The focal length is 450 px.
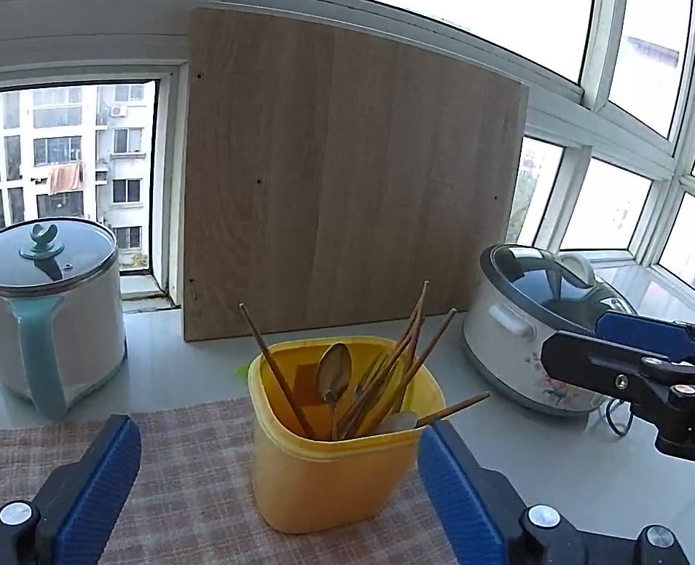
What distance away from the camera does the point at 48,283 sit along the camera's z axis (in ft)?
1.099

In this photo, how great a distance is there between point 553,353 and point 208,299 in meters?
0.457

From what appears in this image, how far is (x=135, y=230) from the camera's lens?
0.591 m

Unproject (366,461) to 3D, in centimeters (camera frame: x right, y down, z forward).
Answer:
(1.6, 12.3, 29.5)

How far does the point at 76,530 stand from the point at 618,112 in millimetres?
1254

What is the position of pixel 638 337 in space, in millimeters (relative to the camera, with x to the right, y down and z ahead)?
(152, 25, 196)

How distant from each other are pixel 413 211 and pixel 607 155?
0.749m

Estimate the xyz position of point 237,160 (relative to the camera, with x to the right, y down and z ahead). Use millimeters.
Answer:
(-124, -142, 496)

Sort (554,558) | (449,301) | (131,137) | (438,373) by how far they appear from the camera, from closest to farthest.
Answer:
(554,558) < (131,137) < (438,373) < (449,301)

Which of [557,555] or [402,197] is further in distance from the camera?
[402,197]

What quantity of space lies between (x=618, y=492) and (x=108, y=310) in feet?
2.160

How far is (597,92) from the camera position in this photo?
0.870 m

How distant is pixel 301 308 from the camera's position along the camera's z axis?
24.21 inches

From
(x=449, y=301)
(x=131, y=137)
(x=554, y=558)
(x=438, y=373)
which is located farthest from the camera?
(x=449, y=301)

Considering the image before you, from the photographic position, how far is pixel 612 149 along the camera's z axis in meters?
0.995

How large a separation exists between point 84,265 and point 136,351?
168 millimetres

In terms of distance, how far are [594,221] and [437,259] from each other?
0.854 m

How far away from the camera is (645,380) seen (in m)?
0.120

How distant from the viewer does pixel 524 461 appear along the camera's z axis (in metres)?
0.488

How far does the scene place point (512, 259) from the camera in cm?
65.3

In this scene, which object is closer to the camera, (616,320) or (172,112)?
(616,320)

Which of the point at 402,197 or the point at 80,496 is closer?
the point at 80,496

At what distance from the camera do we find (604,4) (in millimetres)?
782
